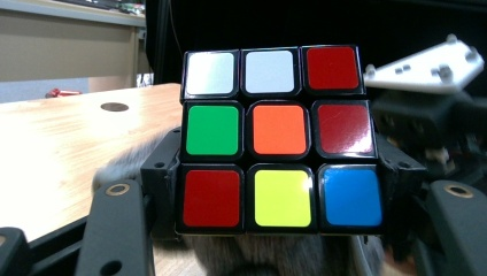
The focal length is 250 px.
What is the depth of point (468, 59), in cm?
13.1
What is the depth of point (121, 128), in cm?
40.3
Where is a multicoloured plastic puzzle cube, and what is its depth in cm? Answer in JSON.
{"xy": [278, 176], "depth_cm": 7.7}
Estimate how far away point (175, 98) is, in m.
0.585
